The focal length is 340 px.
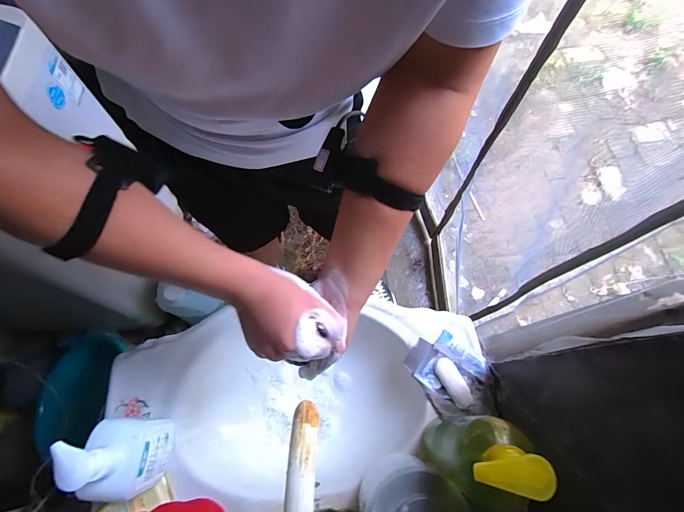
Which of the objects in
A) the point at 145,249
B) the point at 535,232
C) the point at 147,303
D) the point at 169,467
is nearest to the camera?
the point at 145,249

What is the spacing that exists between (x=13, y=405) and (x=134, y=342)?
1.267 ft

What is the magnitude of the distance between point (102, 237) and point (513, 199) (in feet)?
6.627

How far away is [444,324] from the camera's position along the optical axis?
1.940 ft

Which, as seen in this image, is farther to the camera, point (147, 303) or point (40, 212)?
point (147, 303)

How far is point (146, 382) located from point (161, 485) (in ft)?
0.479

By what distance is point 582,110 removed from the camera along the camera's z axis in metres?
2.304

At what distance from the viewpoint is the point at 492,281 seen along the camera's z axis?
5.274ft

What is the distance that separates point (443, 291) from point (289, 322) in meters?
1.098

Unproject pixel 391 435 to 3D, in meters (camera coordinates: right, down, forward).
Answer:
(0.081, 0.297, 0.561)

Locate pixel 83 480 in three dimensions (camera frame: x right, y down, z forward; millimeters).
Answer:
(-242, 210, 317)

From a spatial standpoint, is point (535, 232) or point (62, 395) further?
point (535, 232)

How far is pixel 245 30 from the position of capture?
0.242 m

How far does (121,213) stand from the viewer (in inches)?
11.66

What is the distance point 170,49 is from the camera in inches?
9.84

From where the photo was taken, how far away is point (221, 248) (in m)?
0.361

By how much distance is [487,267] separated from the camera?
5.476 ft

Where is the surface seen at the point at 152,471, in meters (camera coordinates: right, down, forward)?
(-0.241, 0.275, 0.432)

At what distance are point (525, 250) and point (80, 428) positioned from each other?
1.920 metres

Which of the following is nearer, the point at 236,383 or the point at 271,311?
the point at 271,311

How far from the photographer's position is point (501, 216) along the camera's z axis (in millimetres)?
1848

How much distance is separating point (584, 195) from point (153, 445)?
2.418 metres

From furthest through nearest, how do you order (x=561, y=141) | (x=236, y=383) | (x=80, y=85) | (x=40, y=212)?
(x=561, y=141)
(x=80, y=85)
(x=236, y=383)
(x=40, y=212)
